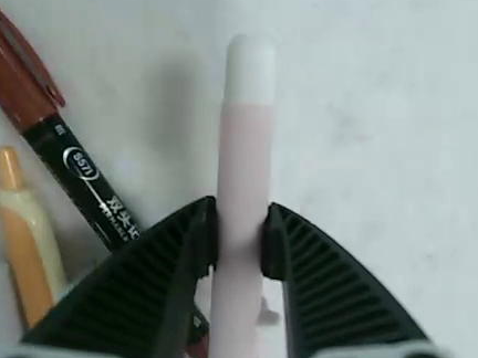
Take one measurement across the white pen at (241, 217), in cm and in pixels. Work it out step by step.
Actual size ≈ 1.1 cm
Edges: (218, 216), (263, 219)
Size in the image = √((263 - 218)² + (219 - 216)²) = 45 px
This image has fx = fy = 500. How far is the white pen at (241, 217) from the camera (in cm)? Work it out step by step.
Distance = focal length × actual size / size in the image = 500 × 1.1 / 45 = 12.2 cm
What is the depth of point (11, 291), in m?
0.140
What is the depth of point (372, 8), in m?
0.142
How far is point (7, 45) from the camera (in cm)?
13.3
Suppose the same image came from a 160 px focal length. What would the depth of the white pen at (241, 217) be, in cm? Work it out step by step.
Distance = focal length × actual size / size in the image = 160 × 1.1 / 45 = 3.9 cm
